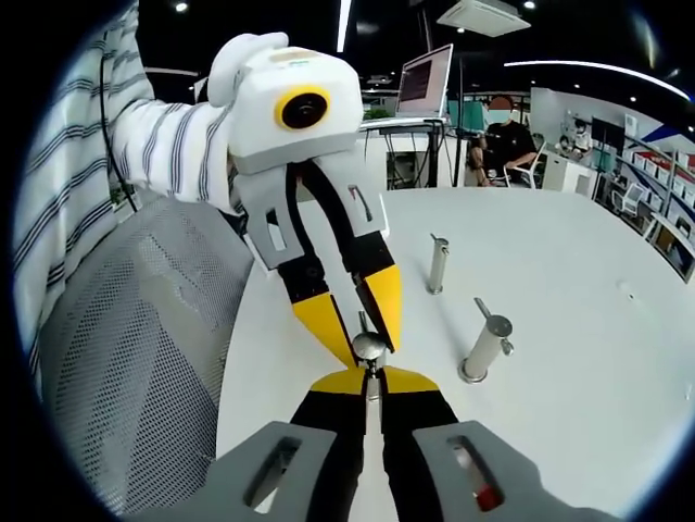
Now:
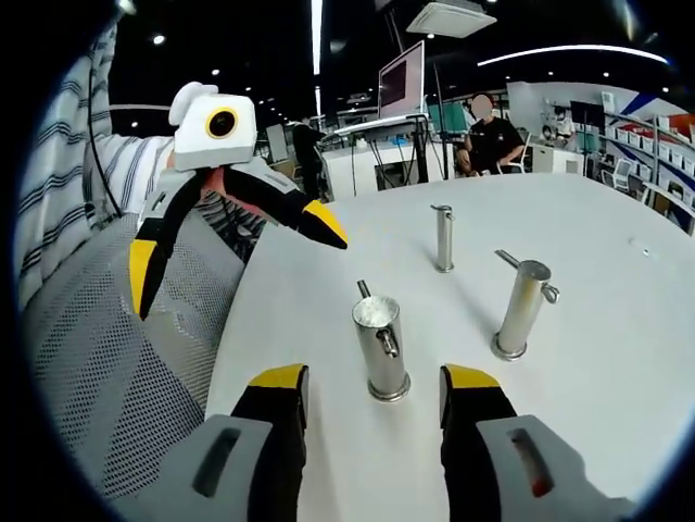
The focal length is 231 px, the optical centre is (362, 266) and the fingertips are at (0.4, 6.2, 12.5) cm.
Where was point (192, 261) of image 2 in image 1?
[195, 236]
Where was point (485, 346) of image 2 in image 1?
[453, 367]
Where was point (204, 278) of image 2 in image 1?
[208, 258]
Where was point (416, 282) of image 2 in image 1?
[406, 299]
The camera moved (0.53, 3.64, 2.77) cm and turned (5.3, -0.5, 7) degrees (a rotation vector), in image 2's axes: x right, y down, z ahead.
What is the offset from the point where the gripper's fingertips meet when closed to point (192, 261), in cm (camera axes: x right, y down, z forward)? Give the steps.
In image 1: (195, 236)
Lens distortion: too large to triangulate
Estimated depth ≈ 22.5 cm
Right of the camera ≈ -20.7 cm
Down from the camera ≈ -0.6 cm
Offset = (right, down, depth) - fingertips = (-20.7, -0.6, 22.5) - (0.4, 6.2, 12.5) = (-21.1, -6.8, 10.0) cm
Would closing now pinch that exact spot? no
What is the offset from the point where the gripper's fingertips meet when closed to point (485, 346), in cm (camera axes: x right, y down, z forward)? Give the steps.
In image 1: (453, 367)
Lens distortion: too large to triangulate
Estimated depth ≈ 13.4 cm
Right of the camera ≈ 8.3 cm
Down from the camera ≈ 5.4 cm
Offset = (right, down, depth) - fingertips = (8.3, 5.4, 13.4) - (0.4, 6.2, 12.5) = (7.9, -0.8, 0.9) cm
Would closing now pinch that exact spot? no
